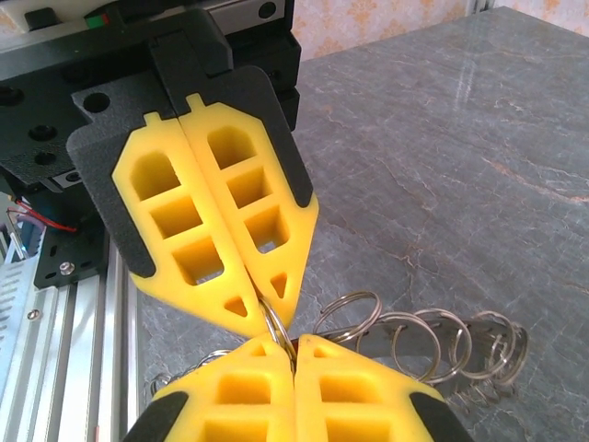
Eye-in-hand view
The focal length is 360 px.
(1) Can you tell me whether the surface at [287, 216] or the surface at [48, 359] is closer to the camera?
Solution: The surface at [287, 216].
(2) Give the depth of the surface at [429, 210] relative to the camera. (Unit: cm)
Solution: ~36.0 cm.
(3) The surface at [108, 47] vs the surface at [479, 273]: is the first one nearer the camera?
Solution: Yep.
